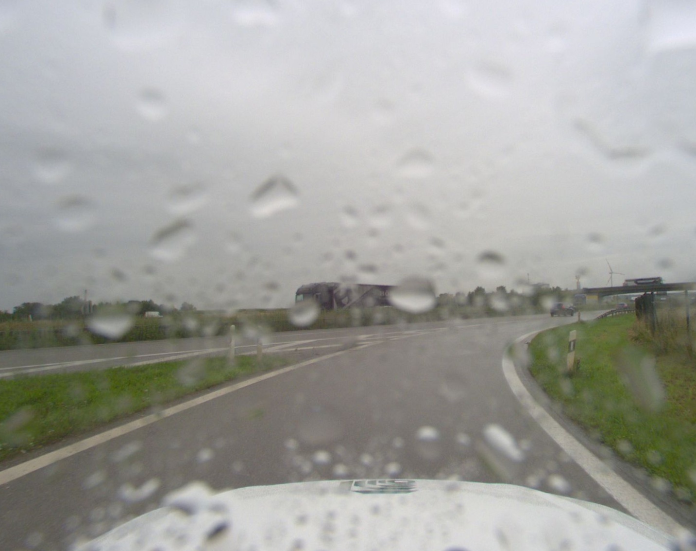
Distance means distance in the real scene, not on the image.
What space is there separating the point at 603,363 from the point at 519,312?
5423cm

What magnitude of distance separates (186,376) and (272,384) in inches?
71.4

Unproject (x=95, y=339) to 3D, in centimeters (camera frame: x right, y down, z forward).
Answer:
(-1135, 288, 2171)

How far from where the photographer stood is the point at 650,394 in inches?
287

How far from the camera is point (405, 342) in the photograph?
1847 centimetres

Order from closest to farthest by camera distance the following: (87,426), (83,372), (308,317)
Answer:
1. (87,426)
2. (83,372)
3. (308,317)

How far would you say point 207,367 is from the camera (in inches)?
438

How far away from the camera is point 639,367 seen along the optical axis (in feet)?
33.6

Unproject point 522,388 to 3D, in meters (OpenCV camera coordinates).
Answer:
(3.16, 2.01, 8.27)

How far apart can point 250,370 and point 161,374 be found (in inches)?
76.3

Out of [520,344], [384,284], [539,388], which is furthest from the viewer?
[384,284]

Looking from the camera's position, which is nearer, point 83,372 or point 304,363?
point 83,372

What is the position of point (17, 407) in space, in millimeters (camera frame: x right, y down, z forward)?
(-5498, 2185, 8047)

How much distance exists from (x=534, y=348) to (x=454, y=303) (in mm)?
38055

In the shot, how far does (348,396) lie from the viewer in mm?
7731

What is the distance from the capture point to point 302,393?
26.7ft

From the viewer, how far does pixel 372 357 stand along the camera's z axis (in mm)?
13345

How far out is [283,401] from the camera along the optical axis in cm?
726

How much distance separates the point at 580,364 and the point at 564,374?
5.06 ft

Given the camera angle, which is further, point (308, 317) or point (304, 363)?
point (308, 317)

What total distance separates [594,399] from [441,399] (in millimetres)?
2297

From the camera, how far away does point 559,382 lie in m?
8.58

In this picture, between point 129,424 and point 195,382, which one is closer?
point 129,424
